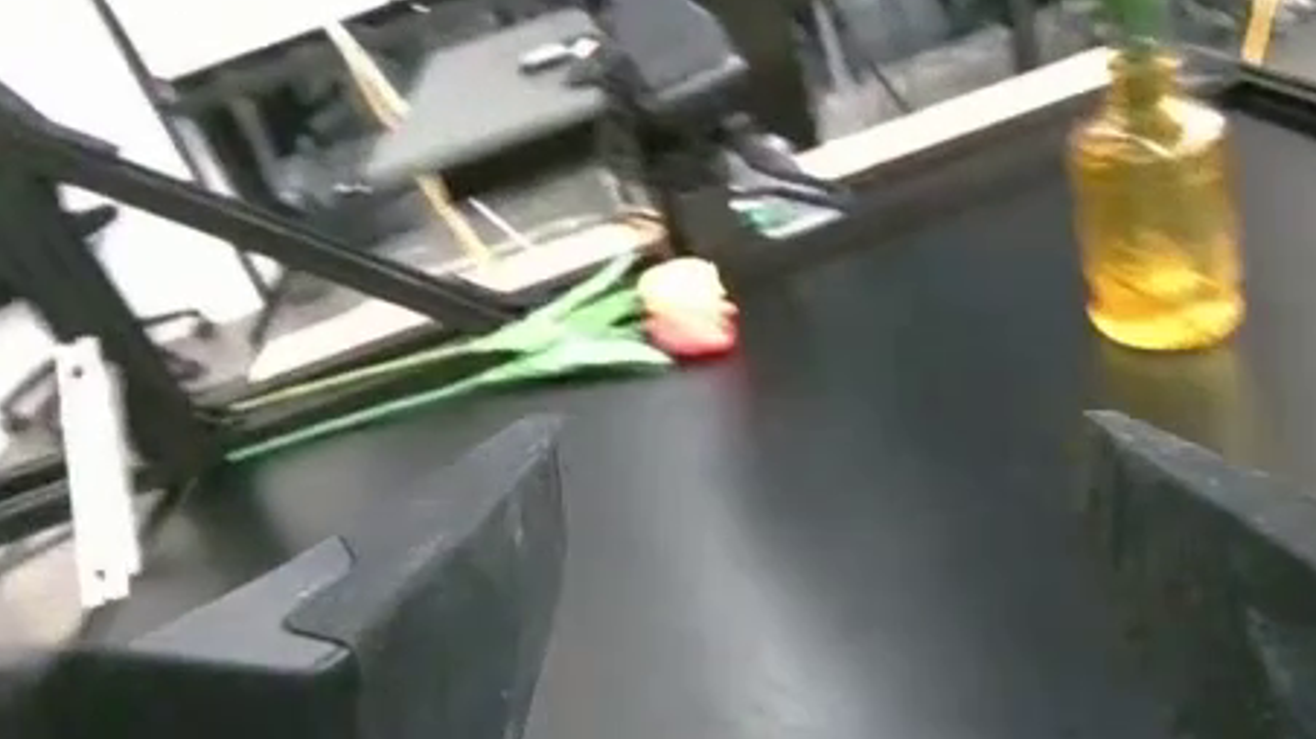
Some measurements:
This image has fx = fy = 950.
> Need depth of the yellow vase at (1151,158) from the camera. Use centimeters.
Roughly 38.7 cm.
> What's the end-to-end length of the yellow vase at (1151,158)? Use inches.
Roughly 5.2 in at its longest.
